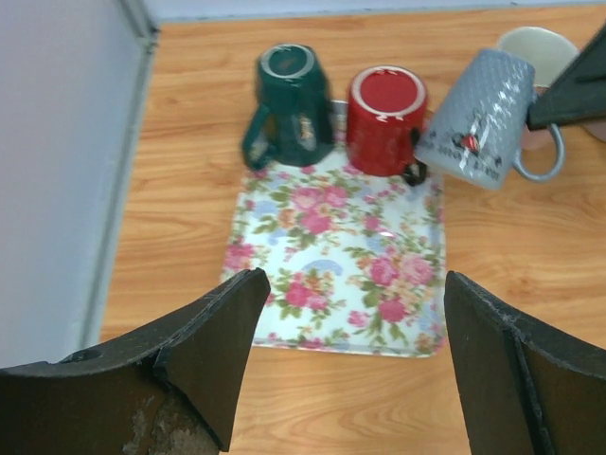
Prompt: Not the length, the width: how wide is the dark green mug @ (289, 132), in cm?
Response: 7.5 cm

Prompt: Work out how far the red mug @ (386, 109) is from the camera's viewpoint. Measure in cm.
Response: 39.3 cm

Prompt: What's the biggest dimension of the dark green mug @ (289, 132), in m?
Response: 0.123 m

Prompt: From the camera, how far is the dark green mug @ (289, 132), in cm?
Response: 42.0 cm

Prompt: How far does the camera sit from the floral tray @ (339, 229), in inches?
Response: 16.9 in

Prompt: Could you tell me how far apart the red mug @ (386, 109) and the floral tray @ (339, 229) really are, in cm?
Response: 13.0 cm

